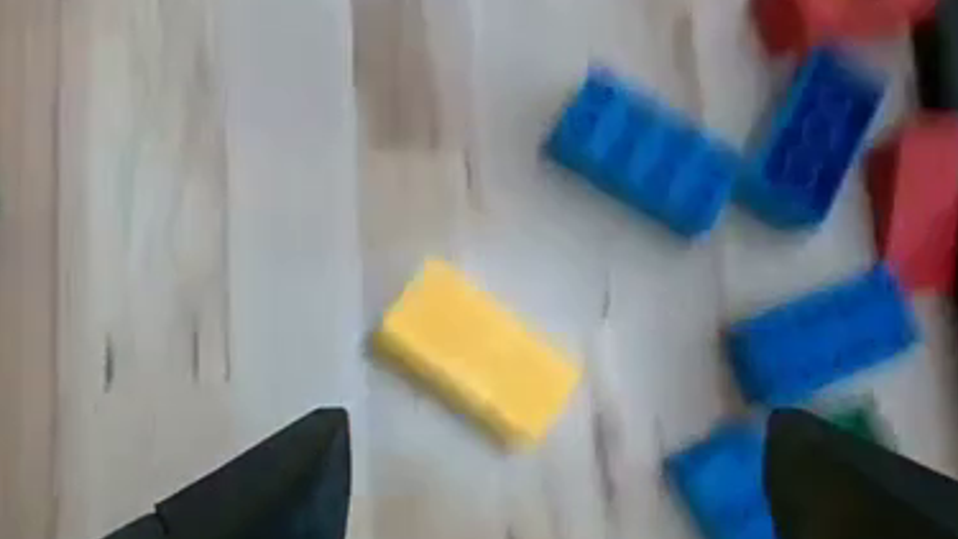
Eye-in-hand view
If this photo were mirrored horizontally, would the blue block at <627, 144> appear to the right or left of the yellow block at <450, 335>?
left
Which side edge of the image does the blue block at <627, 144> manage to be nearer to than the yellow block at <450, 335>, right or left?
right
